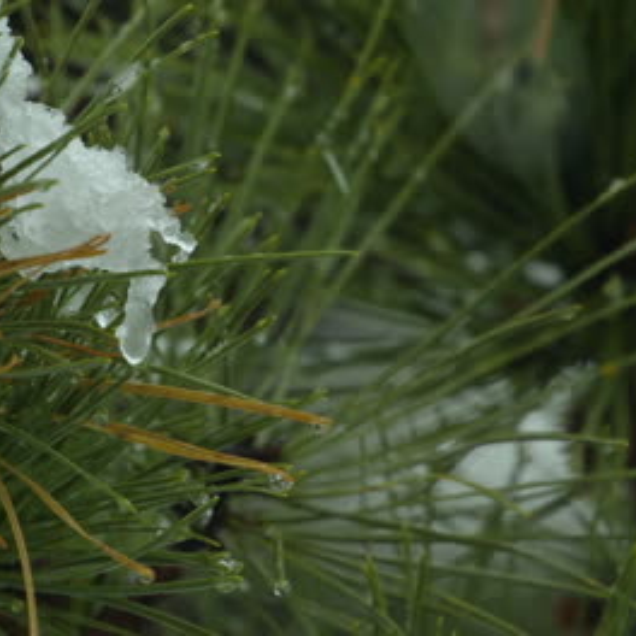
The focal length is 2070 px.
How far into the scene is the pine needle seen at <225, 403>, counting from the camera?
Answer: 417mm
